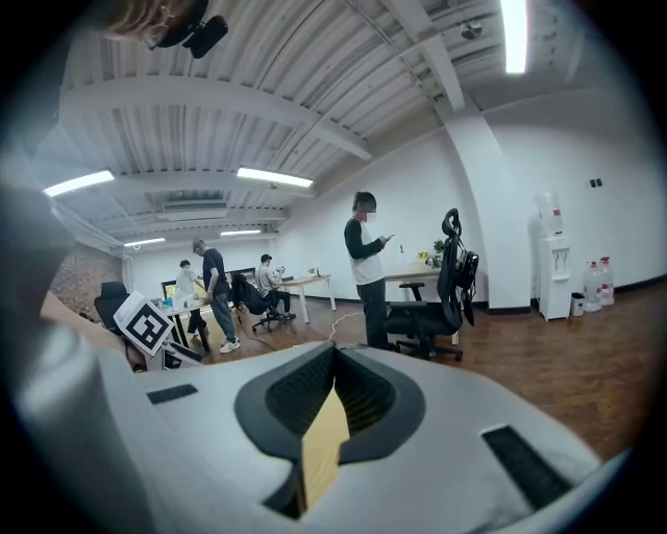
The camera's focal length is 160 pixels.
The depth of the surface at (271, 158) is 2191 millimetres.
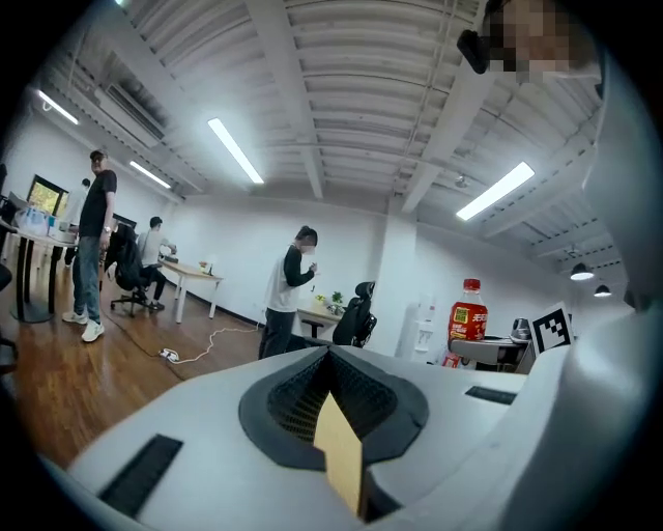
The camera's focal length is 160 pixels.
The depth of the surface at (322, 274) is 2438 millimetres.
